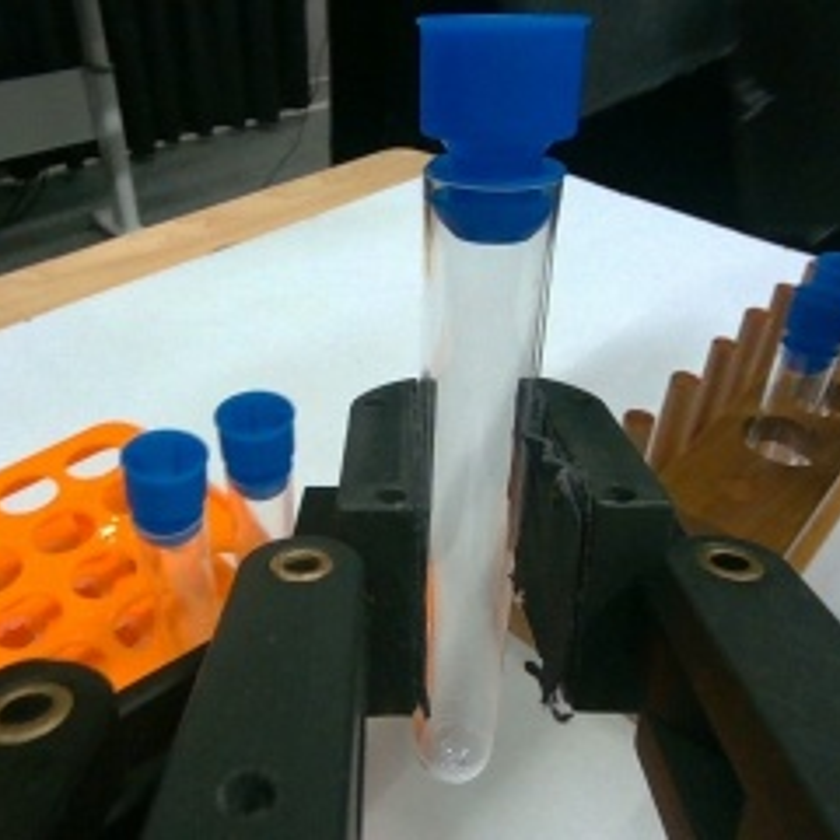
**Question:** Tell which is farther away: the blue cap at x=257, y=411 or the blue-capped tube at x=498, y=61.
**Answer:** blue cap

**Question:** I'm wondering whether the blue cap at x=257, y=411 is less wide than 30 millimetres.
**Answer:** Yes.

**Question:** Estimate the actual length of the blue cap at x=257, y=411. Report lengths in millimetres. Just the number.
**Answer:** 22

